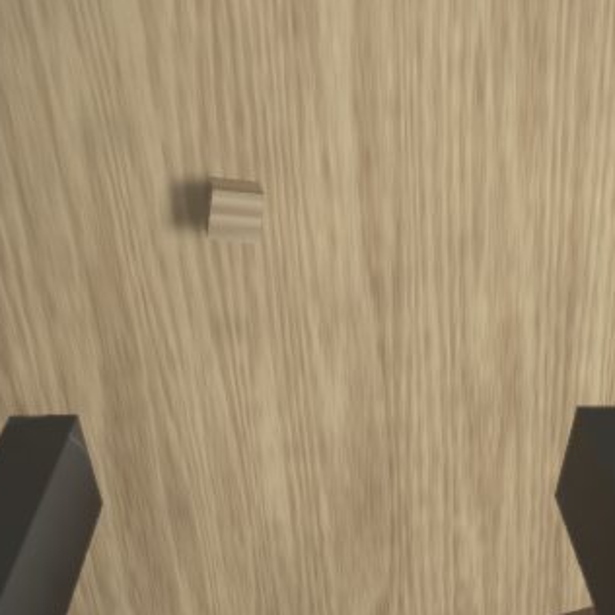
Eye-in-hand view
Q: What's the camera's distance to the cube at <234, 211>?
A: About 9.9in.
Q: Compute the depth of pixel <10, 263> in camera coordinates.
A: About 10.5in.
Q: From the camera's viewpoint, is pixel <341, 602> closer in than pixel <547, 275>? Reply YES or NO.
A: NO.
